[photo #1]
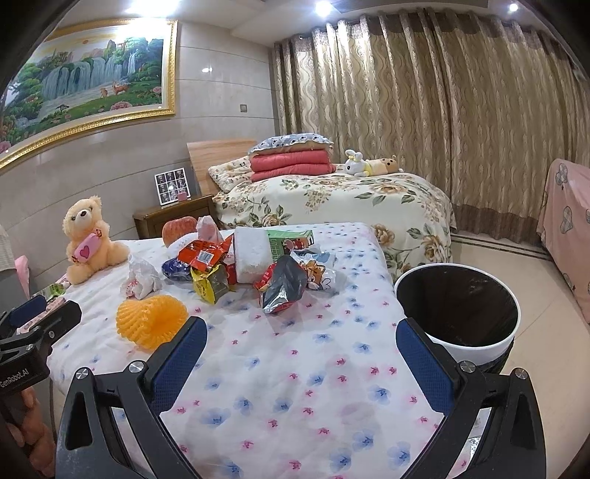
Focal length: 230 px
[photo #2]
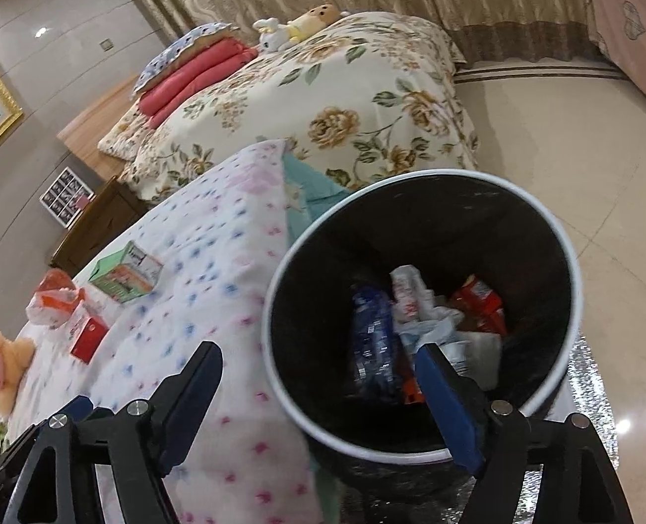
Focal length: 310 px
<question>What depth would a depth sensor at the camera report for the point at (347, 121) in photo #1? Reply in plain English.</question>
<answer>About 189.7 cm from the camera.</answer>
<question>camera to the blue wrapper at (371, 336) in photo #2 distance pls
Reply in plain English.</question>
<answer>Roughly 24.2 cm.</answer>
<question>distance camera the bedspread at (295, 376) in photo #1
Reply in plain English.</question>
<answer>It's 16.7 cm away.</answer>
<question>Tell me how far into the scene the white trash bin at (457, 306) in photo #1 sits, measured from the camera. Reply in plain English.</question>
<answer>It's roughly 33.2 cm from the lens.</answer>
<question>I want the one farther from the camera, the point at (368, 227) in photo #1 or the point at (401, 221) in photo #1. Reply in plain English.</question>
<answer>I'd go with the point at (401, 221) in photo #1.</answer>
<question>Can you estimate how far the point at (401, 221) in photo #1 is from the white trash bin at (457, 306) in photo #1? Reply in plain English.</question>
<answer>My estimate is 60.2 cm.</answer>
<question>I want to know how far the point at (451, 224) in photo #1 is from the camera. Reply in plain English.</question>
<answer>145.1 cm from the camera.</answer>
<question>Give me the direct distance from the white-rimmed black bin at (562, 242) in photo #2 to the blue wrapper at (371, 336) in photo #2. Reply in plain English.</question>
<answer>Somewhere around 16.2 cm.</answer>
